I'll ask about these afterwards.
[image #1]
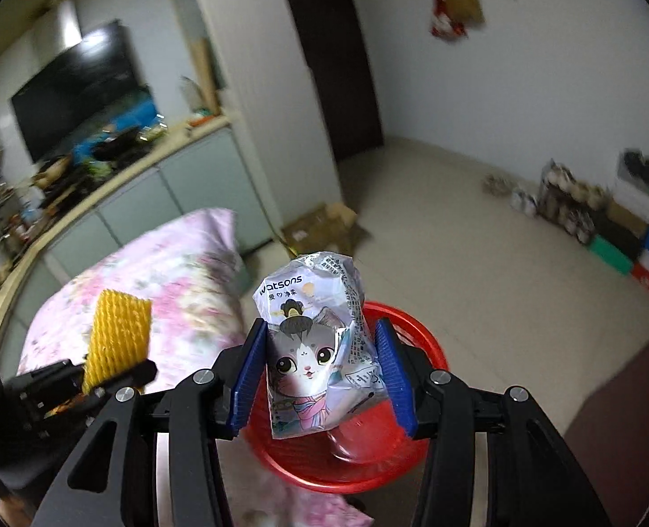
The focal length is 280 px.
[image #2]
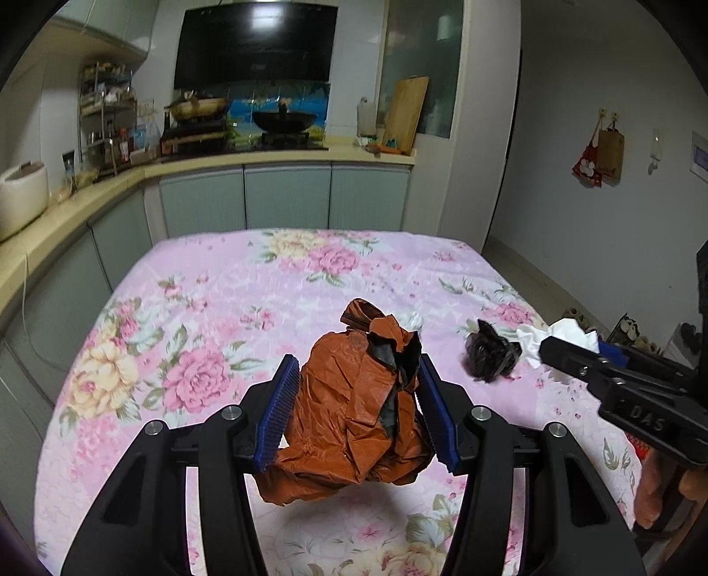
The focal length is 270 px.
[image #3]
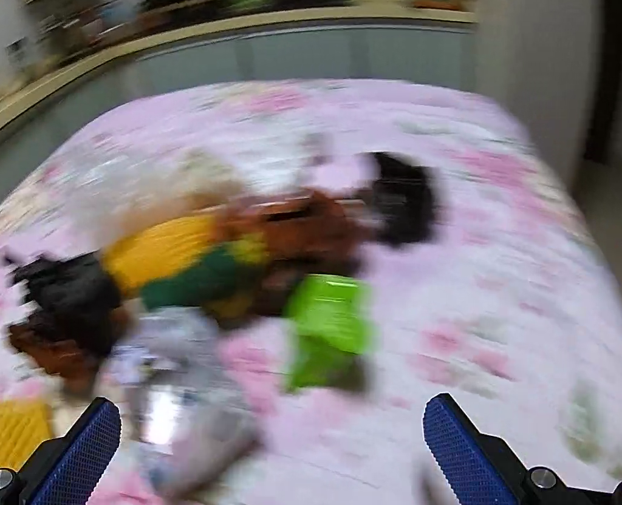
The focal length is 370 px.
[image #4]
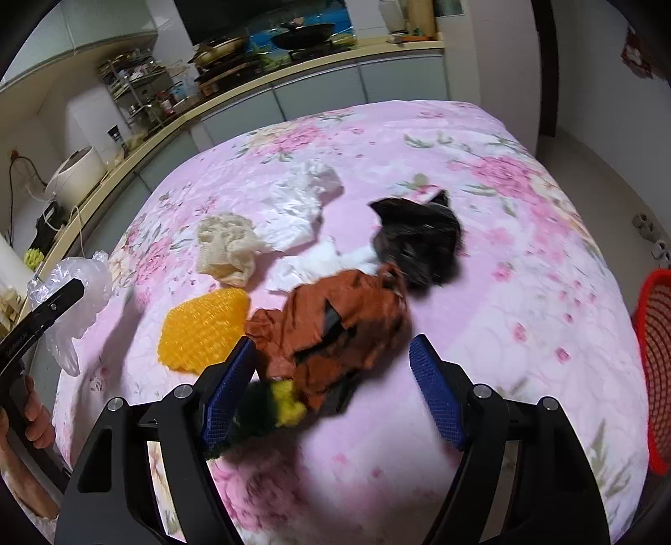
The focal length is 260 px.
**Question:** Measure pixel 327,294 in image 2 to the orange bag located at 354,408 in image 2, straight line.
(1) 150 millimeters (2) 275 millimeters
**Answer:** (2) 275 millimeters

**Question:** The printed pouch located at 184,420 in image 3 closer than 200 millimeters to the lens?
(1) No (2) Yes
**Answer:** (2) Yes

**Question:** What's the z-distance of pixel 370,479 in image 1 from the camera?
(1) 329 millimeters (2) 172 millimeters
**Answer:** (2) 172 millimeters

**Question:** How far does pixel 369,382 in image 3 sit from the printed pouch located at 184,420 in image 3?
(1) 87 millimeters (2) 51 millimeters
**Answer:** (1) 87 millimeters

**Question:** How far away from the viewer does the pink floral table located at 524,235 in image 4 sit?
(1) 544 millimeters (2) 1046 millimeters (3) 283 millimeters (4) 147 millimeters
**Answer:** (4) 147 millimeters

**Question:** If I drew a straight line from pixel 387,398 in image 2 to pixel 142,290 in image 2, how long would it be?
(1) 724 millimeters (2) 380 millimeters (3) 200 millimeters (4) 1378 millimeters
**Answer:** (2) 380 millimeters

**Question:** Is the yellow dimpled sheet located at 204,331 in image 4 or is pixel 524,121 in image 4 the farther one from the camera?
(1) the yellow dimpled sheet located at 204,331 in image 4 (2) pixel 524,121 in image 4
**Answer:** (2) pixel 524,121 in image 4

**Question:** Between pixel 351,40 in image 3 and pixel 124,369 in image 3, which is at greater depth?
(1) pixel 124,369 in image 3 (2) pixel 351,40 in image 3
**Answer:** (2) pixel 351,40 in image 3

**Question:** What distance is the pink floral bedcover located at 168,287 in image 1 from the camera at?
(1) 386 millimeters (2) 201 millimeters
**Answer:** (1) 386 millimeters

